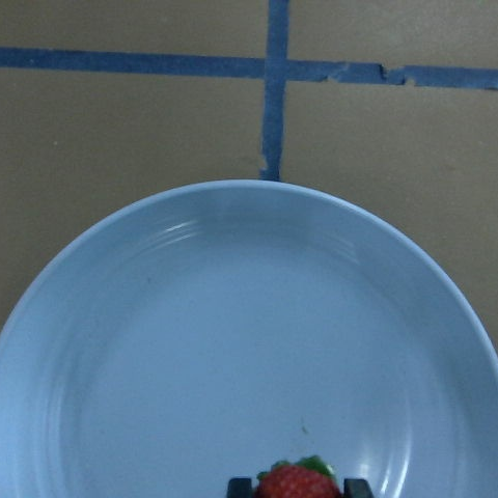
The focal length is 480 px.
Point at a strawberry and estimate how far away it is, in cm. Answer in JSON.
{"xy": [308, 477], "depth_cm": 14.5}
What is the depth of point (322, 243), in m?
0.20
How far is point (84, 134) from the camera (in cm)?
21.6
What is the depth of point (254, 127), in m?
0.21
